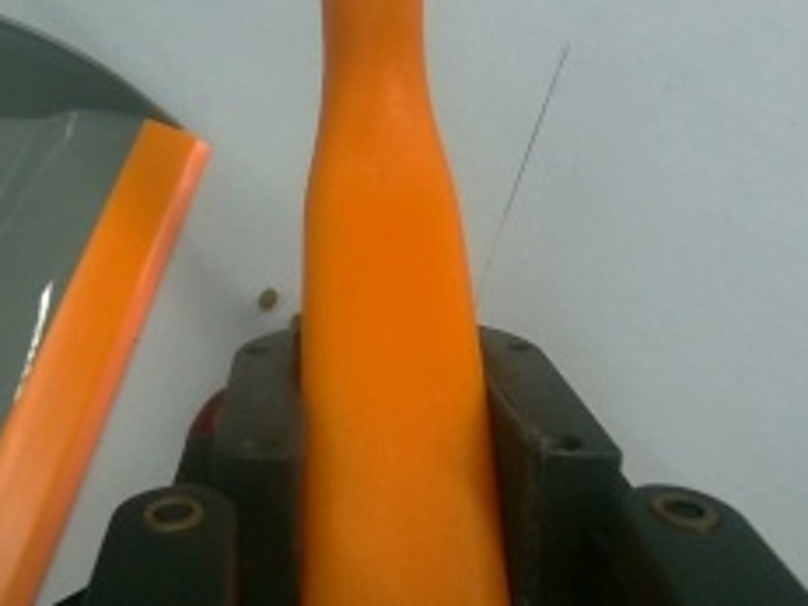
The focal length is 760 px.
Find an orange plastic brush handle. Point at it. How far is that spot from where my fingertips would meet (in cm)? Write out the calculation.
Where the fingertips would meet: at (373, 394), depth ≈ 11.2 cm
Orange plastic brush handle: at (390, 281), depth ≈ 9.9 cm
Ahead = object depth − fingertip depth = 9.9 − 11.2 = -1.3 cm
Right of the fingertips ≈ 0.1 cm
Down from the fingertips ≈ -1.5 cm
Distance = √(ahead² + right² + down²) = √((-1.3)² + 0.1² + (-1.5)²) = 2.0 cm
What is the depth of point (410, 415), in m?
0.088
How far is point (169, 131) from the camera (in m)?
0.190
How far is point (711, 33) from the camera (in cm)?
22.7
